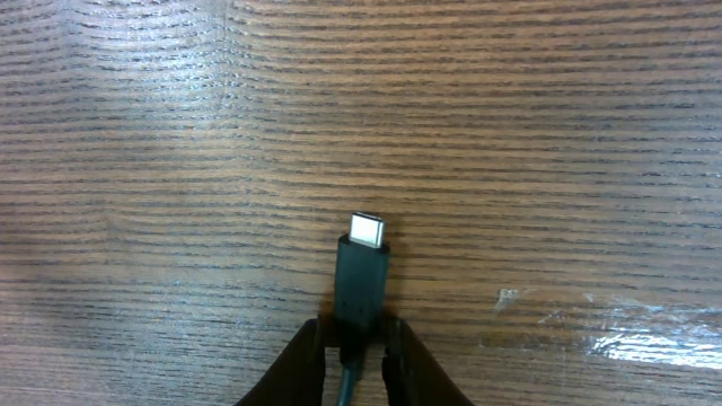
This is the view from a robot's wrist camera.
What's the camera's distance to pixel column 626, row 342 in centimeters? Round it. Around 9 centimetres
So how far away from us is pixel column 266, row 287 in this picture in centimeters? Round it. Around 10 centimetres
Distance of pixel column 681, row 97 from the lens in centimeters? Round it. Around 7 centimetres
What's the range from the camera to pixel column 437, row 241 in centimeters? Round it. Around 9 centimetres
What depth would a depth sensor at the camera report for pixel column 451, row 169 in centimeters? Round it. Around 8 centimetres
What distance separates pixel column 147, row 61 from the camera in centimeters? Round it. Around 8 centimetres
Tell me how far it is between pixel column 681, row 97 and pixel column 266, row 287. (in centimeters) Round it. Around 10 centimetres
